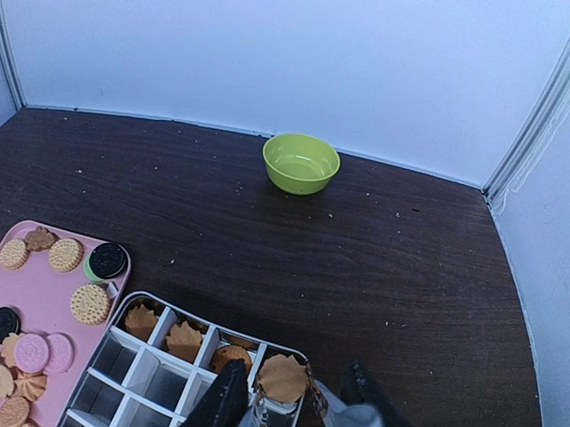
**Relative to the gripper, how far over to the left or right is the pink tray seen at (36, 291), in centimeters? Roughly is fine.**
31 cm to the left

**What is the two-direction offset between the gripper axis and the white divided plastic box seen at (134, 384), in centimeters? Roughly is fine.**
14 cm to the left / 13 cm down

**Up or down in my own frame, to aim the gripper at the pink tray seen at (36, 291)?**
Down

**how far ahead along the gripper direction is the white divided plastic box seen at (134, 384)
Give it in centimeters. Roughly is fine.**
7 cm

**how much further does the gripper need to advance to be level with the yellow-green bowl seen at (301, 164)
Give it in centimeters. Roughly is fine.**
41 cm

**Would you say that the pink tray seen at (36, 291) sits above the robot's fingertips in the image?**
Yes

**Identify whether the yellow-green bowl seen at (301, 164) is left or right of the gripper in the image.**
Right

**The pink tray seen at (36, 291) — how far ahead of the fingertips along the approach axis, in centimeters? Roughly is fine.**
14 cm

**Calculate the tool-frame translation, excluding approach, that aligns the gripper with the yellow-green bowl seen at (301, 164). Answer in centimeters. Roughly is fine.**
2 cm to the right / 4 cm down

